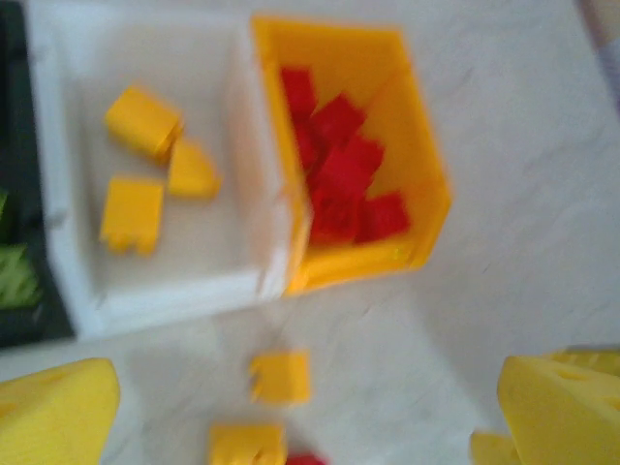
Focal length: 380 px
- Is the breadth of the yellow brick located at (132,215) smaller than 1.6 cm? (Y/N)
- N
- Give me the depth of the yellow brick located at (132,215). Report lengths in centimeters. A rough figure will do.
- 23 cm
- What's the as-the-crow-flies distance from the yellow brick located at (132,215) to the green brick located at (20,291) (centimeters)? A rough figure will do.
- 7 cm
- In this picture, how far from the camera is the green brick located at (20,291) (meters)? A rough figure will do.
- 0.21 m
